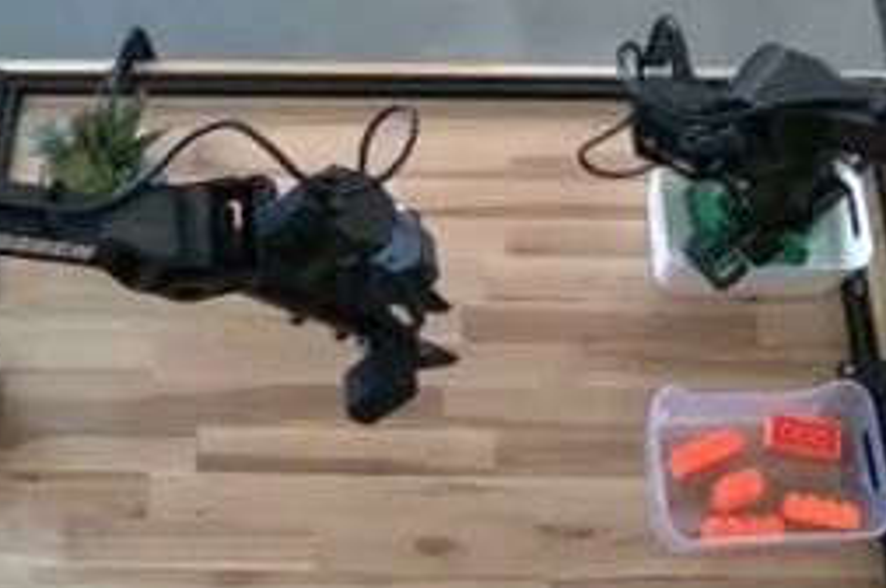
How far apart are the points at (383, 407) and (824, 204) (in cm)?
43.1
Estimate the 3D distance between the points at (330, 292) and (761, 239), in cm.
38.9
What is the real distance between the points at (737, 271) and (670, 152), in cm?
12.8
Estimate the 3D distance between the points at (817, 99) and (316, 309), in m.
0.384
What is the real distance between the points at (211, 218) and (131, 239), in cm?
5.8
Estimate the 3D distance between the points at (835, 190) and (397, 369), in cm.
42.8
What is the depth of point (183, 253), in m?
0.742
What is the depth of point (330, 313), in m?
0.831
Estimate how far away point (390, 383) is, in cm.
80.3
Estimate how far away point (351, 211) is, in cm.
74.7
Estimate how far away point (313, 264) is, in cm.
76.7
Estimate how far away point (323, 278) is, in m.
0.815
